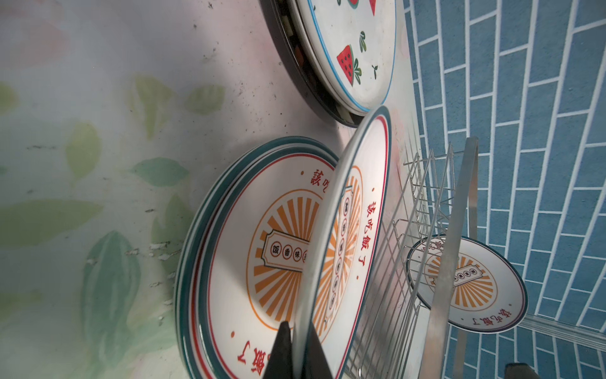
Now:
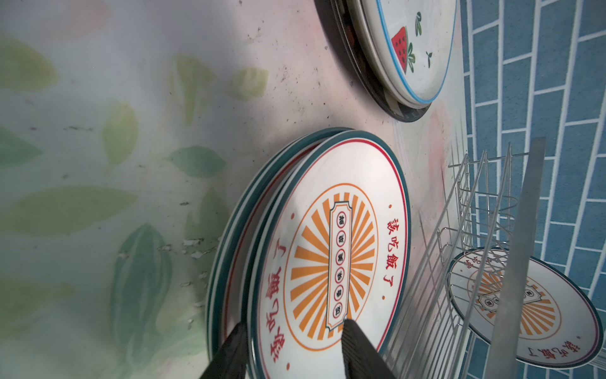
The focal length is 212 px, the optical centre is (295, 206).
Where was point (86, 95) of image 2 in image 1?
[48, 116]
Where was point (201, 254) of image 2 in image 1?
[168, 256]
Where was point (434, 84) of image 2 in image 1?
[380, 93]
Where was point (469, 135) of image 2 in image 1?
[421, 135]
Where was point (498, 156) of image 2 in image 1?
[445, 154]
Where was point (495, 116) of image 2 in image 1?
[441, 118]
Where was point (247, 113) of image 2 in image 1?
[207, 125]
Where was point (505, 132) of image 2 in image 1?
[450, 132]
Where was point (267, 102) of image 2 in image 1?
[225, 114]
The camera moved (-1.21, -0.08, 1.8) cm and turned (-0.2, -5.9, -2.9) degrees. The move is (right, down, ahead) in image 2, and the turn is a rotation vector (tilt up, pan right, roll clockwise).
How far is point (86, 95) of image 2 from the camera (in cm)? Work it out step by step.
In image 1: (48, 116)
Lens distortion: small
Without the rotation = (48, 116) rotated by (0.2, 5.9, 2.9) degrees = (98, 114)
Disparity in y = 114 - 95 = 19 px
Pixels from centre = 114 - 206 = -92 px
Depth = (focal length × move down - pixels from centre × move ahead) / disparity = (212 × (-0.08) - (-92) × 1.8) / 19 = (-16.96 - (-165.6)) / 19 = 148.64 / 19 = 7.8 cm
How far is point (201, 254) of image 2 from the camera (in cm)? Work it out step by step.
In image 1: (168, 256)
Lens distortion: small
Without the rotation = (168, 256) rotated by (0.2, 5.9, 2.9) degrees = (194, 247)
Disparity in x = 194 - 201 = -7 px, too small to triangulate
Depth ≈ 11.5 cm
